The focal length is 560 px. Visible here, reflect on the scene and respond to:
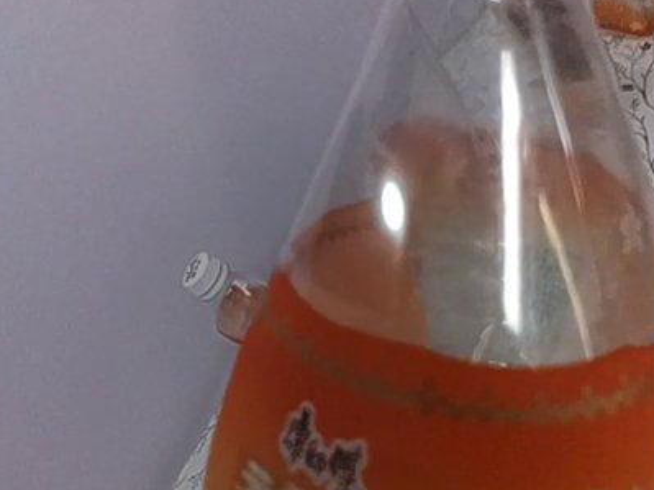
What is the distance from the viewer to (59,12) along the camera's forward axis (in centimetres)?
51.4

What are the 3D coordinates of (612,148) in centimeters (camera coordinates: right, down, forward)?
(24.4, -8.7, 43.5)

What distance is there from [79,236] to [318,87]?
347mm

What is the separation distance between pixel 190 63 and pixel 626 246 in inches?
19.17

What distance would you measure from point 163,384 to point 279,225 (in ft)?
0.776

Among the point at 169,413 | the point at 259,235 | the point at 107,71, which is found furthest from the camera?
the point at 259,235

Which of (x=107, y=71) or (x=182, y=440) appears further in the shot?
(x=182, y=440)

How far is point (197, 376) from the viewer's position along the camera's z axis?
0.638m

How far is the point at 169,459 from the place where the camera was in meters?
0.620

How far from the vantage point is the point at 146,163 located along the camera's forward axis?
0.587 metres

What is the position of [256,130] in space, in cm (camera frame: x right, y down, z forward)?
(-8.5, -13.7, 65.7)

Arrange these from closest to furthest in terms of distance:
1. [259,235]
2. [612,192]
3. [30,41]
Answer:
[612,192] → [30,41] → [259,235]

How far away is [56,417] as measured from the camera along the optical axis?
543 millimetres

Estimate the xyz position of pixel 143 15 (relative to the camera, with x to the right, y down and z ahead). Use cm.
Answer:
(-20.6, -25.5, 56.6)

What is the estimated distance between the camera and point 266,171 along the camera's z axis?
0.669 meters

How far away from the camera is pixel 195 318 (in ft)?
2.074

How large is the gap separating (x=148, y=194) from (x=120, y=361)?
0.610 ft

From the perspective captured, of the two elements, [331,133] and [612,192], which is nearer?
[612,192]

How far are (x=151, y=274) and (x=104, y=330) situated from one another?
0.266ft

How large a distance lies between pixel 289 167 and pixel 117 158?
0.215m

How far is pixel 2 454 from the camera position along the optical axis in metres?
0.507

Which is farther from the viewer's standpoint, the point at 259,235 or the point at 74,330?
the point at 259,235

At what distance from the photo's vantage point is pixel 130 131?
572 mm
